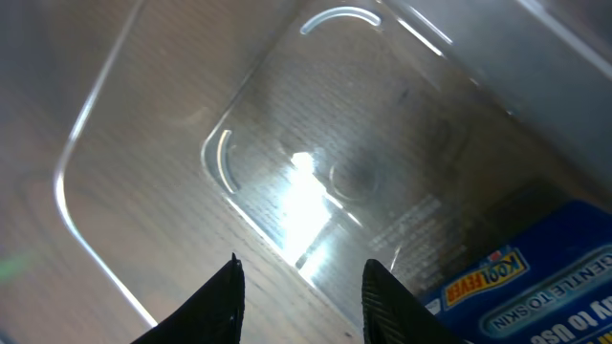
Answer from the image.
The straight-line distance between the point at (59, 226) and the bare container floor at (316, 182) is 0.185 m.
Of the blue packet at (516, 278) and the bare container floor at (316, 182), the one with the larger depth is the bare container floor.
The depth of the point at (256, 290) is 0.163 m.
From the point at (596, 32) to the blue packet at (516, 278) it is 0.083 m.
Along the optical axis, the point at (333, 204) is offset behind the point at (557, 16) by 0.038 m.
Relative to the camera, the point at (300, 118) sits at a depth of 0.135 m.
